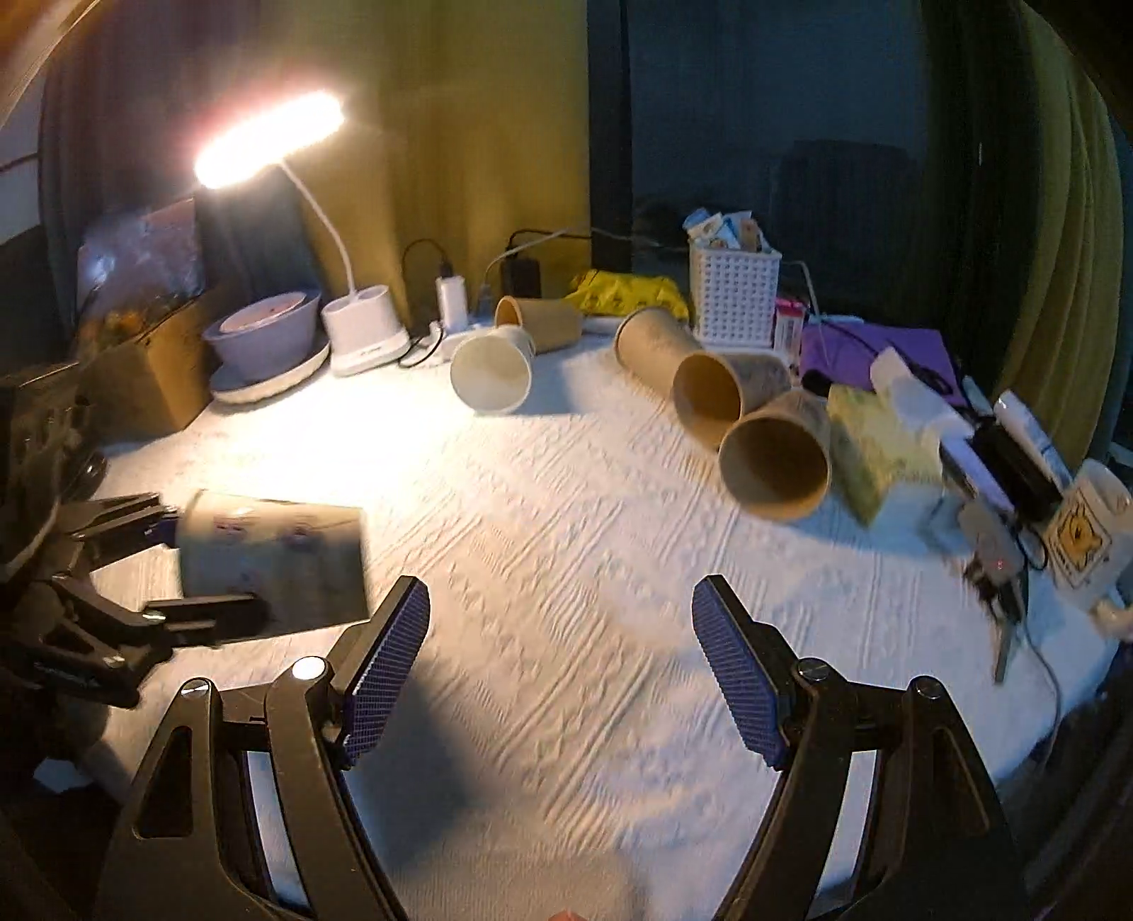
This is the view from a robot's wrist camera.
Not the length, the width: how wide is the white cup @ (489, 372), in meters? A rough figure will do.
The true width of the white cup @ (489, 372) is 0.07 m.

Farther one, the white cup @ (489, 372) or the tan paper cup @ (552, 324)?
Of the white cup @ (489, 372) and the tan paper cup @ (552, 324), the one sitting further away is the tan paper cup.

Which is farther away in this picture, the blue bowl or the white textured cloth?
Seen from the camera, of the blue bowl and the white textured cloth the further one is the blue bowl.

